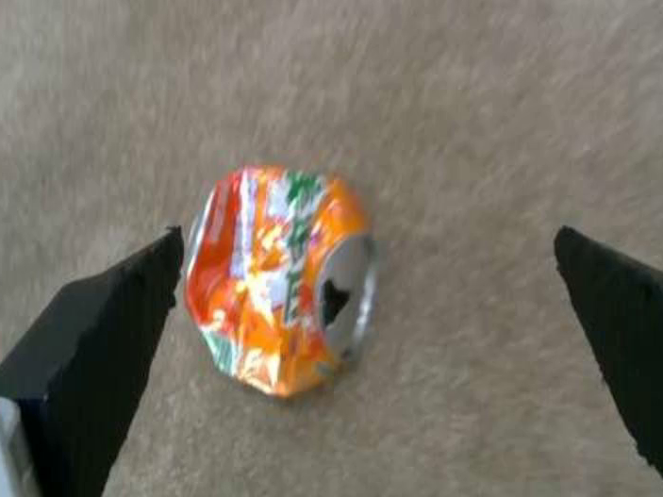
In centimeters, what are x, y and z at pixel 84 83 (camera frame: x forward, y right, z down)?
(46.4, -25.0, -12.6)

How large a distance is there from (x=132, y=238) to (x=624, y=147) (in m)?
0.345

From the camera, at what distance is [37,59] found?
0.515m

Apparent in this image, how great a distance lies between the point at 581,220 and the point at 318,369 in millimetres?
150

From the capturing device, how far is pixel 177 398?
312 mm

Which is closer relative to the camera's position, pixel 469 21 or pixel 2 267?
pixel 469 21

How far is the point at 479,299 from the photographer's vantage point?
0.248 meters

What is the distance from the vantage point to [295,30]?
1.196 ft

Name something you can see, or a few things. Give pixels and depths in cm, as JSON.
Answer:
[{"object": "can", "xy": [276, 280], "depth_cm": 24.2}]

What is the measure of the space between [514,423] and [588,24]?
180mm

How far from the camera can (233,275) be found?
0.828 ft

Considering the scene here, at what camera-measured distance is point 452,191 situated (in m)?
0.273

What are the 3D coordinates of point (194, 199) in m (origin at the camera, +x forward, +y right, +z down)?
(0.357, -0.106, -0.029)

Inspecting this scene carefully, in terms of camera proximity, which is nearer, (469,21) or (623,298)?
(623,298)

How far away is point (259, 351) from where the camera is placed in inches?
9.40

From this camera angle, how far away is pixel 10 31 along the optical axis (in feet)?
1.841

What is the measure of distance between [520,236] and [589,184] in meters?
0.041

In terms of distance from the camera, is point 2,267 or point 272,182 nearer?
point 272,182
